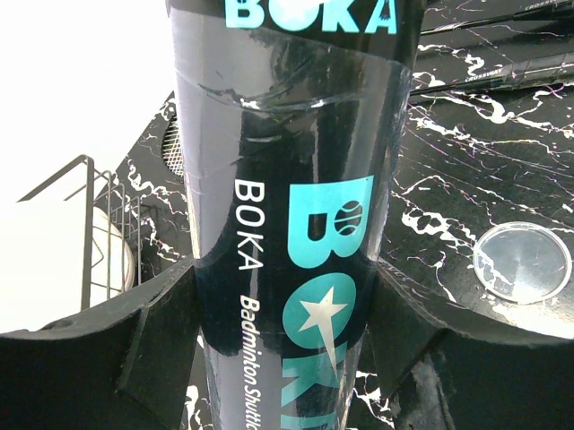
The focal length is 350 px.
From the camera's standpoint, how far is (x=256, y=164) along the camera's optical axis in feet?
0.262

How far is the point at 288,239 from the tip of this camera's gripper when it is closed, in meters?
0.062

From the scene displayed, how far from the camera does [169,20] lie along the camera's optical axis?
0.077 meters

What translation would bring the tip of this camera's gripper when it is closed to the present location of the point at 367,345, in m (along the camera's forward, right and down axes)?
(0.170, 0.074, 0.097)

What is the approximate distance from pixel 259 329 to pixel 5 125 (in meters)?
0.585

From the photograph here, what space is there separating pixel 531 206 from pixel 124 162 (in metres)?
0.614

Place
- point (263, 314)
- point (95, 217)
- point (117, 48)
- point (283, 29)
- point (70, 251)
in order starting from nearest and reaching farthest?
point (283, 29), point (263, 314), point (70, 251), point (95, 217), point (117, 48)

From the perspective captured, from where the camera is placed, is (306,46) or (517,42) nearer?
(306,46)

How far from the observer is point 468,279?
298mm

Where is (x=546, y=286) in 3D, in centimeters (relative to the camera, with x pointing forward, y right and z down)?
(26.9, 20.1, 5.3)

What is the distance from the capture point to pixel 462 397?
0.063 metres

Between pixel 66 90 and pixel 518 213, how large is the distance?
2.022 feet

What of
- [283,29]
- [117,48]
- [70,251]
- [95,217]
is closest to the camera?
[283,29]

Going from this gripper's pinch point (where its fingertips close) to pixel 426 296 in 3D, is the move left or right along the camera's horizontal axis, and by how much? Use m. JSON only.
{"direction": "right", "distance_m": 0.041}

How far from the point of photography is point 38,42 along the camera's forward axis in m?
0.480

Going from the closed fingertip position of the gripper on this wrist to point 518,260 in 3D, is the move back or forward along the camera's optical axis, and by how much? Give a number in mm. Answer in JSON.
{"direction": "forward", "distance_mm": 136}

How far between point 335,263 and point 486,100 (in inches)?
13.30

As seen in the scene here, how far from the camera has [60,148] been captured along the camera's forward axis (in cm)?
56.1

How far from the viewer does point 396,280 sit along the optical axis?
4.39 inches

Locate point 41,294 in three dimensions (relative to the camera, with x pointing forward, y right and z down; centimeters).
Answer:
(39.2, -28.0, 8.6)

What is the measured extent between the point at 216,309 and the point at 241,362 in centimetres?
2.0

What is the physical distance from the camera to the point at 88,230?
40.5cm

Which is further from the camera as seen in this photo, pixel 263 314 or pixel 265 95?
pixel 263 314

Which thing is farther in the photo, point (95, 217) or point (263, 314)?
point (95, 217)

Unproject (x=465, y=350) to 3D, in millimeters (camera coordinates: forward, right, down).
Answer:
(61, 31, 23)

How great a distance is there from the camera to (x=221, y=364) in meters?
0.121
